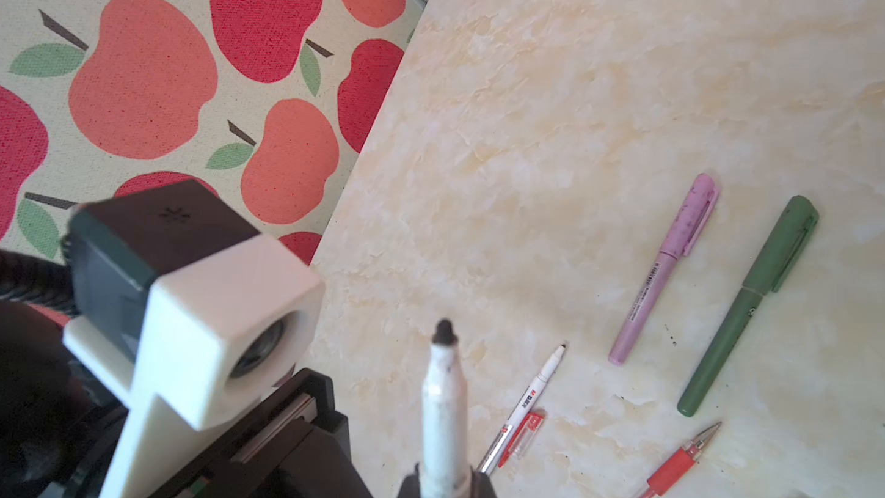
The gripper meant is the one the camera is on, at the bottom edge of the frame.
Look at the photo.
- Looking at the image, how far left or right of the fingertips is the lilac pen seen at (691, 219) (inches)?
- Right by 6.8 in.
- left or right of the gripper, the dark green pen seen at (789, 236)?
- Right.
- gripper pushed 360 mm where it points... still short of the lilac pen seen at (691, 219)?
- Nope.
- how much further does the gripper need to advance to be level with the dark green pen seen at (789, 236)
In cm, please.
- Roughly 15.6 cm.
